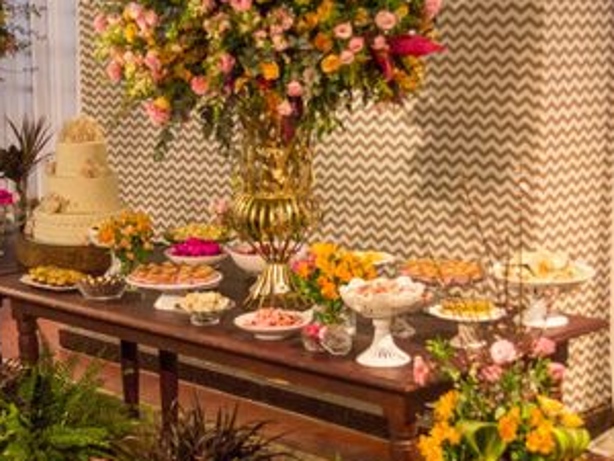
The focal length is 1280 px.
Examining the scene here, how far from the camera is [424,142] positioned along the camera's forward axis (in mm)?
5455

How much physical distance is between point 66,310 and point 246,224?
71 cm

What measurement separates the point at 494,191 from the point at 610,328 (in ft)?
2.53

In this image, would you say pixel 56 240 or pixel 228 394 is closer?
pixel 56 240

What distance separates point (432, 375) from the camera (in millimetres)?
3516

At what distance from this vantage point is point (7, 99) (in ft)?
27.6

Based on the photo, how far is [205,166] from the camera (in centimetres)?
640

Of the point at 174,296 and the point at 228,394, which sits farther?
the point at 228,394

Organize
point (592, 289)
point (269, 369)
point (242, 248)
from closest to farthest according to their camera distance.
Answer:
point (269, 369)
point (242, 248)
point (592, 289)

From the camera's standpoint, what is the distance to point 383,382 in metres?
3.52

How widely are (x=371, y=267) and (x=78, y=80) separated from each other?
4241 millimetres

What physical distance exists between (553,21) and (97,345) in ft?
10.3

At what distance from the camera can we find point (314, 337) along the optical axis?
3793mm

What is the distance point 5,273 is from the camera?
4.99 metres

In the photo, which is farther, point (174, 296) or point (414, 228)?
point (414, 228)

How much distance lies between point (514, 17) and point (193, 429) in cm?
206

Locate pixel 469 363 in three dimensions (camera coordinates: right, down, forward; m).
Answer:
(0.42, 0.35, 3.36)

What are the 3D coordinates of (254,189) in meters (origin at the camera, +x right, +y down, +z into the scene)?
(-0.18, -0.14, 4.37)

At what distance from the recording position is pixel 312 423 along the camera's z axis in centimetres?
579

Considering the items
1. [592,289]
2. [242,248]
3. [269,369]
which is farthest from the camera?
[592,289]

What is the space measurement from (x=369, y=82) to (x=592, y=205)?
1595 millimetres

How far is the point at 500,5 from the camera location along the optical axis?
5.14 m

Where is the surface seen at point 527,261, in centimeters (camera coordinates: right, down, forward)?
(70, 10, 418)
